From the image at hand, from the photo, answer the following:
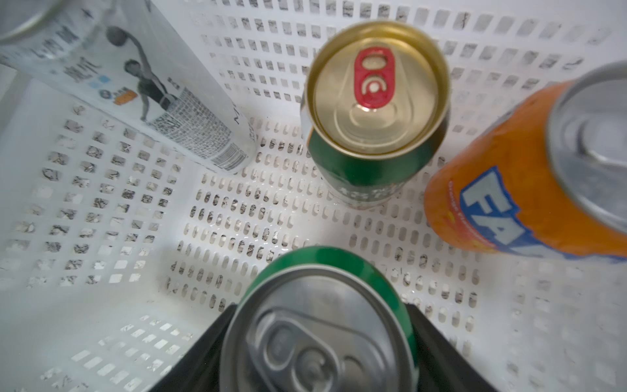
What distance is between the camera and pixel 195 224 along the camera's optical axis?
198mm

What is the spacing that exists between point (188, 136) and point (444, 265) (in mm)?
197

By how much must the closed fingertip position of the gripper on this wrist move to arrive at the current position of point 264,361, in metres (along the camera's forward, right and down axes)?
(-0.031, -0.016, -0.005)

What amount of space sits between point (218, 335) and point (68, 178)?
14.1 centimetres

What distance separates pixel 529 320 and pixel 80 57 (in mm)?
256

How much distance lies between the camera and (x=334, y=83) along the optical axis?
8.3 centimetres

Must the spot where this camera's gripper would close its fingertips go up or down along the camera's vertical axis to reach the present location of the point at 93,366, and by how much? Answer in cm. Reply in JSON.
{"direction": "down", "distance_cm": 4.5}

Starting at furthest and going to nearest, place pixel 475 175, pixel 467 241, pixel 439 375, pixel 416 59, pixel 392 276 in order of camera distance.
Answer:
pixel 392 276 → pixel 467 241 → pixel 475 175 → pixel 416 59 → pixel 439 375

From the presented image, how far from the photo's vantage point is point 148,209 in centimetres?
17.3

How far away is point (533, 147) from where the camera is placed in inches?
2.95

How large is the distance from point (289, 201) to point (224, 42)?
125 millimetres

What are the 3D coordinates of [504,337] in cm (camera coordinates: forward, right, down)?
(14.9, 12.9, 9.1)

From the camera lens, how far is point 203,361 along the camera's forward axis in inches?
2.24

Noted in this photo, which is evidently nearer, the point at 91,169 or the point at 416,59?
the point at 416,59

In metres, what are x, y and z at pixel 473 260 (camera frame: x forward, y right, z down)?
(0.165, 0.119, 0.046)

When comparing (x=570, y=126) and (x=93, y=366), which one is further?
(x=93, y=366)

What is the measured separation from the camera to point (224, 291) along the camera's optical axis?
0.602ft

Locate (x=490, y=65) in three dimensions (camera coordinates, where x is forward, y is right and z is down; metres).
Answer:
(0.128, 0.103, -0.071)

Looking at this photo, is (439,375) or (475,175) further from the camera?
(475,175)

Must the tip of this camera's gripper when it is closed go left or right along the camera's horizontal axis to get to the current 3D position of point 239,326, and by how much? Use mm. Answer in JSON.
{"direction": "left", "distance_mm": 23}

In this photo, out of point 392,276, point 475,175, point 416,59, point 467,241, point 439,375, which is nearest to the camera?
point 439,375

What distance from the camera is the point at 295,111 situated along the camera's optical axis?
20.1 centimetres

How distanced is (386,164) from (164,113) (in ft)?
0.363

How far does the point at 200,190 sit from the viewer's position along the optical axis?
203 mm

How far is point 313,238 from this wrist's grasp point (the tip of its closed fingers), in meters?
0.089

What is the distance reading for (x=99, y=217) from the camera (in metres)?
0.145

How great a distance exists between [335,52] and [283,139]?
12.6cm
